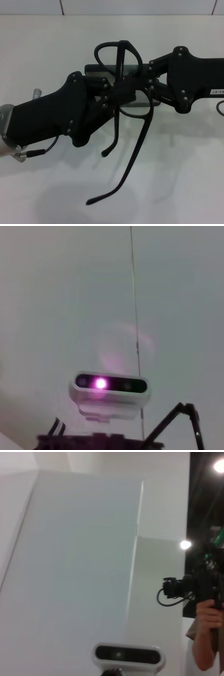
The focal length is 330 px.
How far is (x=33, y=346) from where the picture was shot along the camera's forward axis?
2.577ft

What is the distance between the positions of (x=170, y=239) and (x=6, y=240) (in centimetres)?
37.3

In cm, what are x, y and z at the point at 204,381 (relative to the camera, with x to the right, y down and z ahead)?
(21.8, 10.4, 77.2)

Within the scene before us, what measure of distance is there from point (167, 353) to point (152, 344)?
0.04 m

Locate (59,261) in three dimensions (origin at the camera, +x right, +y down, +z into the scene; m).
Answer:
(-0.120, -0.177, 0.769)

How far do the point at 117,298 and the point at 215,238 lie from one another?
0.849 ft

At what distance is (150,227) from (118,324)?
0.23 metres

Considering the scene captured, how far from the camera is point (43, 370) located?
78.9cm

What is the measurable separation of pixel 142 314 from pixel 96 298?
0.374 ft

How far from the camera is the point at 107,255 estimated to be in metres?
0.76

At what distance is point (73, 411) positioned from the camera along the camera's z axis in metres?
0.79

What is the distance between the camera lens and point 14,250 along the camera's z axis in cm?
77.4

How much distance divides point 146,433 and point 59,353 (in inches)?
11.13

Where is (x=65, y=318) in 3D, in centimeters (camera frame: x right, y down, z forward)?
(-10.9, -4.6, 77.7)

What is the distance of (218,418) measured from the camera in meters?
0.77

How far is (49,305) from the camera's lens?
77.7 centimetres

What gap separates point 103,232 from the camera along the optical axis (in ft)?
2.49

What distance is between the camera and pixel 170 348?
2.529 feet
